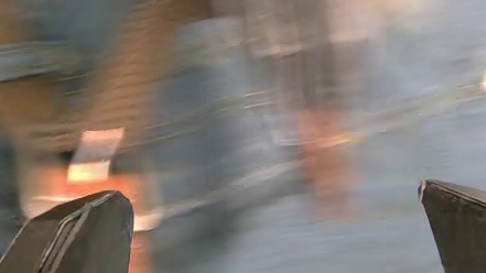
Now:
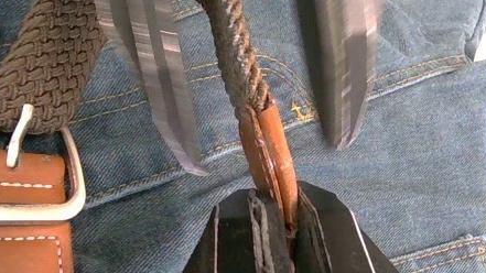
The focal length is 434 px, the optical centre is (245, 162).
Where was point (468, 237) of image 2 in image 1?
hidden
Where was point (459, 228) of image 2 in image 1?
hidden
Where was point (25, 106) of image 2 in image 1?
moved
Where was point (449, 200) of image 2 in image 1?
hidden
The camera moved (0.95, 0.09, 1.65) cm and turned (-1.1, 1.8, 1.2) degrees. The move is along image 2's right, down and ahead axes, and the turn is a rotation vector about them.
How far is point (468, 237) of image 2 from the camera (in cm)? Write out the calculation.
Match in image 1: hidden, so can't triangulate
Depth ≈ 22.6 cm
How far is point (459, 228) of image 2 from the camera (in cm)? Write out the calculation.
Match in image 1: hidden, so can't triangulate
Depth ≈ 22.7 cm
